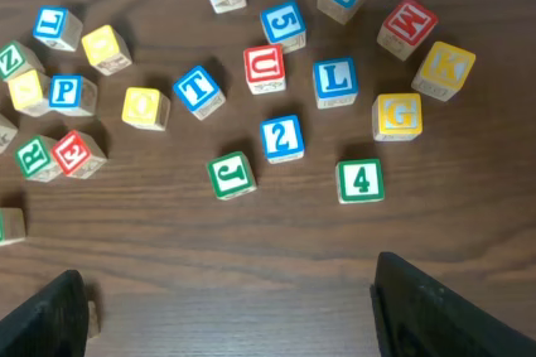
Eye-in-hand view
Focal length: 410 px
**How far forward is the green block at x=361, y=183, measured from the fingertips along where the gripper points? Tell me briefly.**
Estimated 19.2 cm.

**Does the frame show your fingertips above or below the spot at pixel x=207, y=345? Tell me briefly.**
The fingertips appear above the spot at pixel x=207, y=345 in the frame.

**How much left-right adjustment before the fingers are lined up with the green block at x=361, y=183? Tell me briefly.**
10.4 cm to the right.

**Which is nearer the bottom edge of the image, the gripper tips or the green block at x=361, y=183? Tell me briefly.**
The gripper tips are nearer the bottom of the image than the green block at x=361, y=183.

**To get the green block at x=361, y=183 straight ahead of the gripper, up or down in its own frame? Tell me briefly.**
It's down in the gripper's frame.

